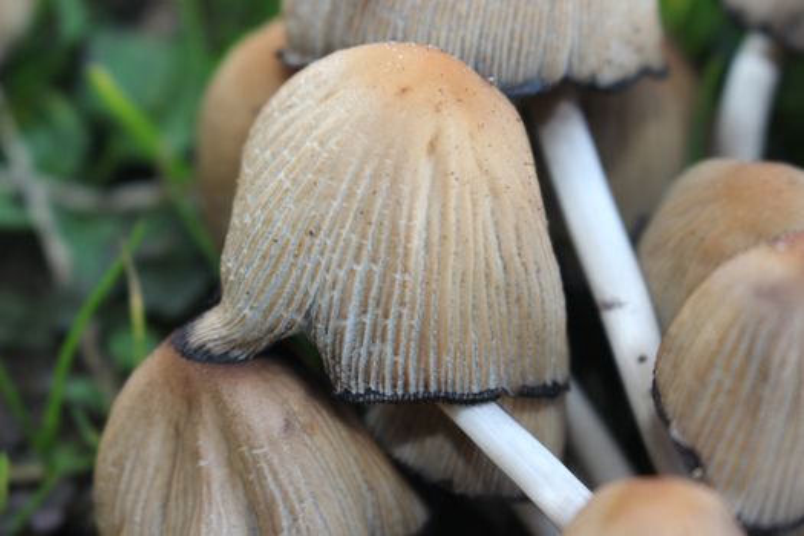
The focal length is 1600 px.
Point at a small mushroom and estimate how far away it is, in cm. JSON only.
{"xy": [235, 117], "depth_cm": 15.8}
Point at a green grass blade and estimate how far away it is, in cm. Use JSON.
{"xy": [72, 346], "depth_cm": 14.7}
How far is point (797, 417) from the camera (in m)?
0.118
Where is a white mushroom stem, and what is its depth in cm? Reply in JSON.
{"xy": [607, 265], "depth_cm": 14.2}
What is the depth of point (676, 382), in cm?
12.3
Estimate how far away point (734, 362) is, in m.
0.119
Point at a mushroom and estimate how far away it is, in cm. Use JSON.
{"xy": [400, 247], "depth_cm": 12.3}
